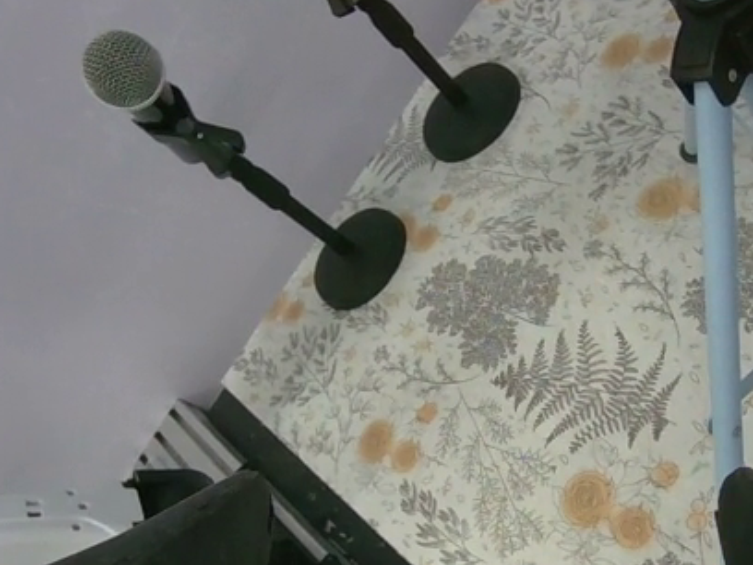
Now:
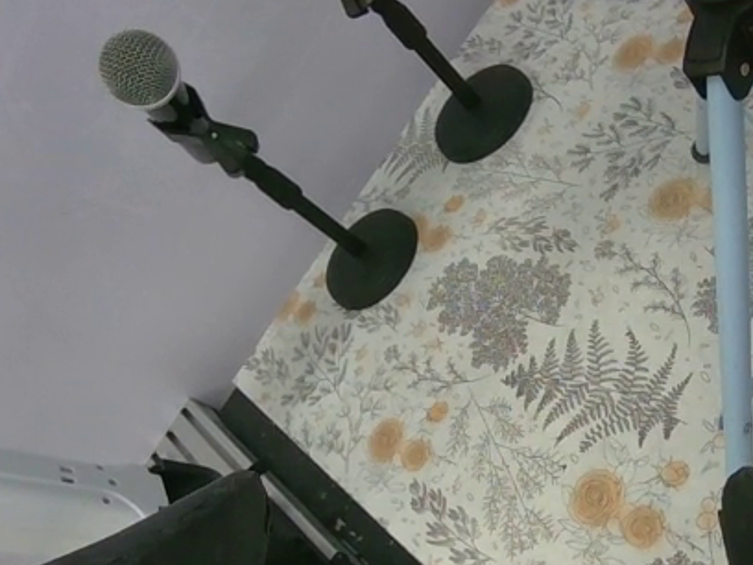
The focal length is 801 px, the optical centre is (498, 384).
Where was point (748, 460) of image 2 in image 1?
[739, 461]
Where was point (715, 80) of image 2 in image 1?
[702, 86]
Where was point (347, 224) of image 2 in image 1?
[335, 224]
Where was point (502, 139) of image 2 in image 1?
[490, 138]
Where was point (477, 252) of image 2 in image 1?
[465, 251]
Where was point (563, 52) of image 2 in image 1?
[551, 50]
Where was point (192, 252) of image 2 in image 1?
[179, 252]
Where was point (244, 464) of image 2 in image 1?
[234, 465]
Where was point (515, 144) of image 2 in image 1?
[504, 143]
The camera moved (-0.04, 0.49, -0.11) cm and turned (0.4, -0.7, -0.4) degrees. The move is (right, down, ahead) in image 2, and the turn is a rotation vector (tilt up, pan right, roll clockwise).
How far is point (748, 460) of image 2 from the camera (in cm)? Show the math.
In image 1: (739, 461)
Lens distortion: small
With the camera's turn undone = (739, 461) rotated by (-0.4, 0.7, 0.4) degrees = (749, 469)
Shift in y = 469 - 460 = 9 px, too small to triangulate
Estimated depth ~ 36.4 cm
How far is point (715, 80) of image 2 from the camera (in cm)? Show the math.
In image 1: (702, 86)
Lens distortion: small
With the camera's turn undone = (702, 86) rotated by (-0.4, 0.7, 0.4) degrees = (714, 93)
Shift in y = 93 - 80 = 13 px
Pixels from centre = 93 - 384 = -291 px
Depth = (focal length * move down - pixels from centre * move ahead) / shift = (801 * 0.49 - (-291) * (-0.11)) / 13 = (392.49 - 32.01) / 13 = 360.48 / 13 = 27.7 cm
